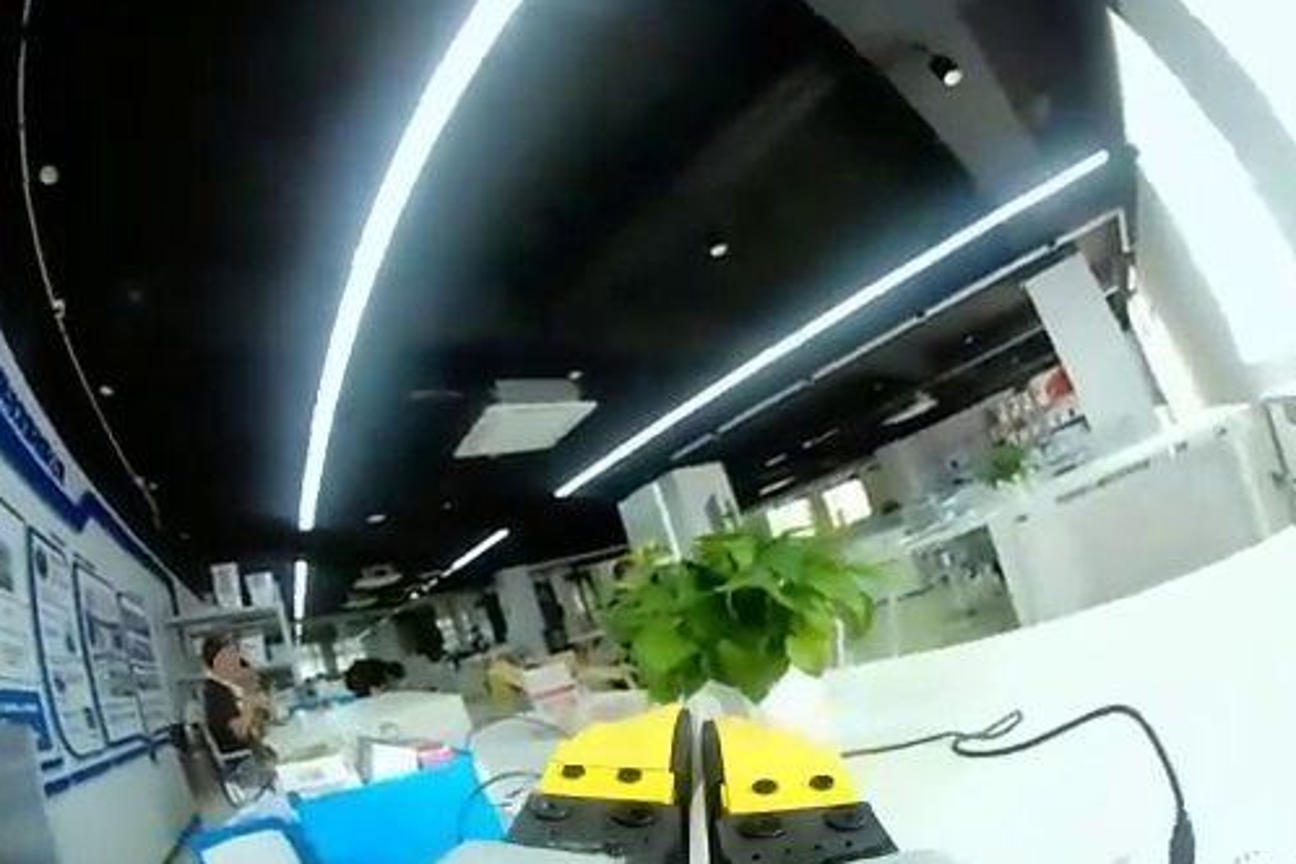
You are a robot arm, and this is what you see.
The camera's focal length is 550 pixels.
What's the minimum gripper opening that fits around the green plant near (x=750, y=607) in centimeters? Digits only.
21.0
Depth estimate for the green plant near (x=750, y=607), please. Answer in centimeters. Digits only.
63.4
